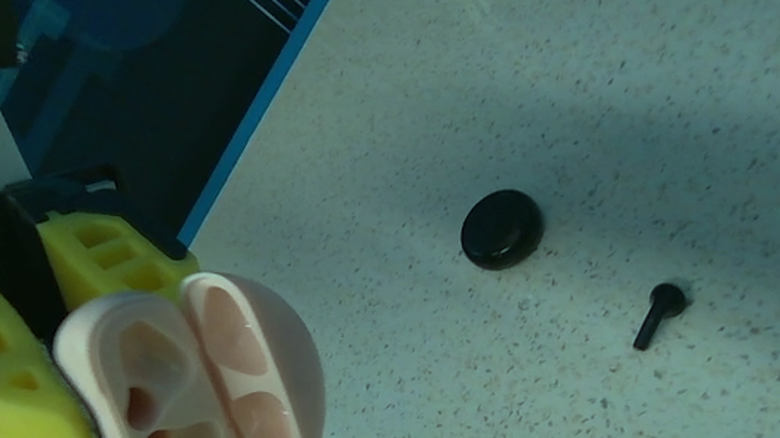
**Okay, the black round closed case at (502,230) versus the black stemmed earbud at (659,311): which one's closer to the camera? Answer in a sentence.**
The black round closed case at (502,230) and the black stemmed earbud at (659,311) differ in depth, and the closer of them is the black stemmed earbud.

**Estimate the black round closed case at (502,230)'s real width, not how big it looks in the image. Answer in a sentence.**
The physical width of the black round closed case at (502,230) comes out to 0.048 m.

